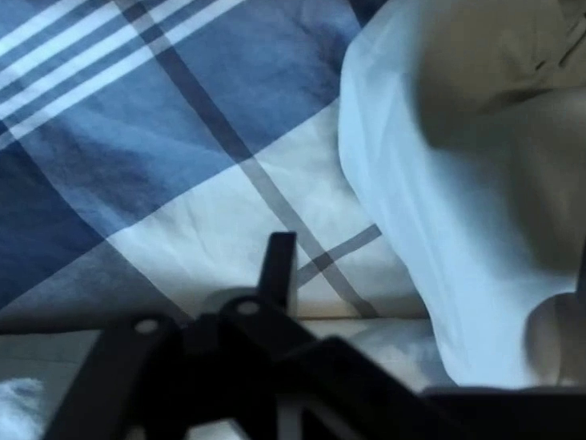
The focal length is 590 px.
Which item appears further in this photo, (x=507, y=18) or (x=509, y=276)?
(x=507, y=18)

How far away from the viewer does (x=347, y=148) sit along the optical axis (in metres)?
0.270

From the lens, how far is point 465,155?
199 millimetres

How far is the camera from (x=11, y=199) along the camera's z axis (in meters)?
0.273

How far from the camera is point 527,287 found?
180mm

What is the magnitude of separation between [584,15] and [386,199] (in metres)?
0.128

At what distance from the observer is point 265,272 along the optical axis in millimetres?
137

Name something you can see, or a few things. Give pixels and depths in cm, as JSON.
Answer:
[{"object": "pillow case", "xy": [546, 139], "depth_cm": 20.8}]

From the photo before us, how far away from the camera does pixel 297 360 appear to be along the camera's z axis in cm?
9.6

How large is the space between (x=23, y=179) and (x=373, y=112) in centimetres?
16.0

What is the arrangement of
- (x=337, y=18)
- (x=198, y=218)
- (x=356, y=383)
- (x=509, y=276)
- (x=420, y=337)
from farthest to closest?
1. (x=420, y=337)
2. (x=198, y=218)
3. (x=337, y=18)
4. (x=509, y=276)
5. (x=356, y=383)

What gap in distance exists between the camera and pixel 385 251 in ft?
1.051

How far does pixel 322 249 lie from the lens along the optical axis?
0.313 m

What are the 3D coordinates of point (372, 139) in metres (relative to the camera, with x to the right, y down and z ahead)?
(0.033, -0.033, 0.239)

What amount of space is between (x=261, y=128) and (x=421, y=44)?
0.288 ft

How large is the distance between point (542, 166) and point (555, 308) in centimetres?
4.9

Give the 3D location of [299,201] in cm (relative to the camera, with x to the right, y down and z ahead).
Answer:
(0.3, -0.9, 29.4)

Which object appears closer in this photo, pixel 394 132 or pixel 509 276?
pixel 509 276
